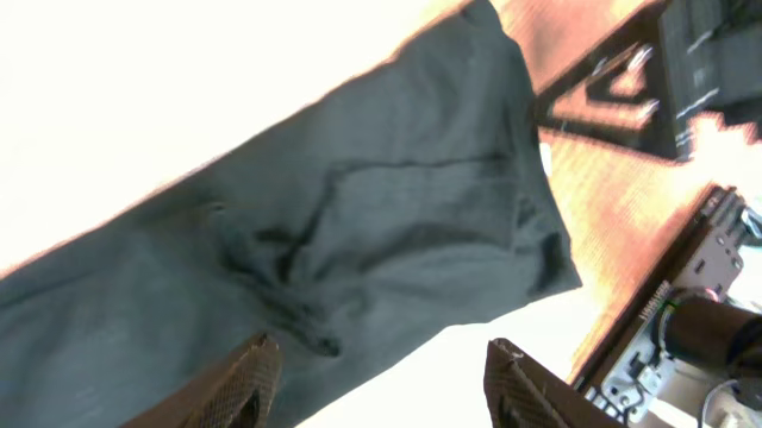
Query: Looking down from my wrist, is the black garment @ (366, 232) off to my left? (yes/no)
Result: yes
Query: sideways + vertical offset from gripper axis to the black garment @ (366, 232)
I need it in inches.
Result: 0.4 inches to the left; 2.4 inches down
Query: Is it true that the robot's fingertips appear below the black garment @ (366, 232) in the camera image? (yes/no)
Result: yes
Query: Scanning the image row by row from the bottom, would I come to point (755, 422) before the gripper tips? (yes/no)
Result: yes
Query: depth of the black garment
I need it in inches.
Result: 11.0 inches
